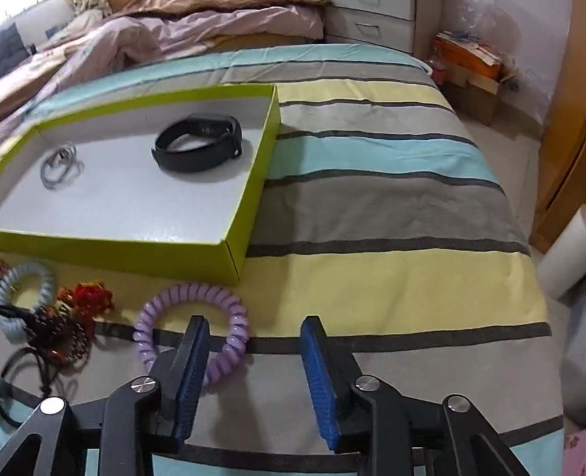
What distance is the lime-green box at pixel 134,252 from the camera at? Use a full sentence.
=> The distance between the camera and the lime-green box at pixel 134,252 comes out to 13.3 cm.
